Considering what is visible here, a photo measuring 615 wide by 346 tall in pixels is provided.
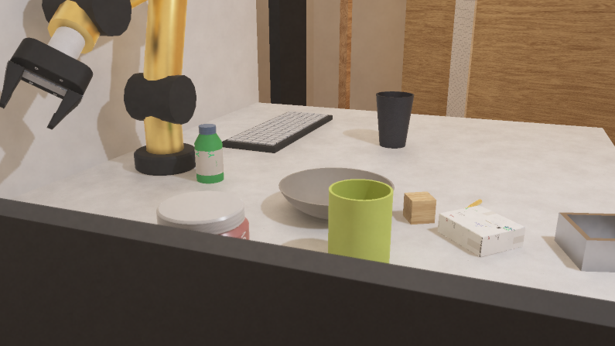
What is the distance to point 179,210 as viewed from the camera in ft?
1.490

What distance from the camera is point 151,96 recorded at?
94.5 cm

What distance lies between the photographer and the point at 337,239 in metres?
0.618

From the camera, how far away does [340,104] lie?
8.780ft

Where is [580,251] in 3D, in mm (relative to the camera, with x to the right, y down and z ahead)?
(329, 95, 636)

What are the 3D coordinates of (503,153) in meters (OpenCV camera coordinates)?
(0.417, -0.041, 1.122)

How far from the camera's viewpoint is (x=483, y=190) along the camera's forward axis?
906mm

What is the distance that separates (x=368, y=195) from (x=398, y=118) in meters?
0.505

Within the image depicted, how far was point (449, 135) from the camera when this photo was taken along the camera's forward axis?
126.9cm

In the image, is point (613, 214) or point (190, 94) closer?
point (613, 214)

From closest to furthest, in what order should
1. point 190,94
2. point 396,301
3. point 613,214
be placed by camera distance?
1. point 396,301
2. point 613,214
3. point 190,94

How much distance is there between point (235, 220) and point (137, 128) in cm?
76.9

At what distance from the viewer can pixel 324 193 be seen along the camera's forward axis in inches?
34.14

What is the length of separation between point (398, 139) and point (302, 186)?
1.209 feet

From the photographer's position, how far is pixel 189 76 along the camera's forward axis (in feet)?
4.298

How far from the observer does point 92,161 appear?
3.376 feet

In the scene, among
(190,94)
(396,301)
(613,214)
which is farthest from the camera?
(190,94)

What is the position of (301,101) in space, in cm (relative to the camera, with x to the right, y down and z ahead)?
(-3.1, -36.1, 269.5)

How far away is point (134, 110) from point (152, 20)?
6.42 inches

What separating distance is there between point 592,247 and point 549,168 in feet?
1.422

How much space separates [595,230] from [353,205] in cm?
34.8

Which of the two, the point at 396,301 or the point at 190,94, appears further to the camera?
the point at 190,94
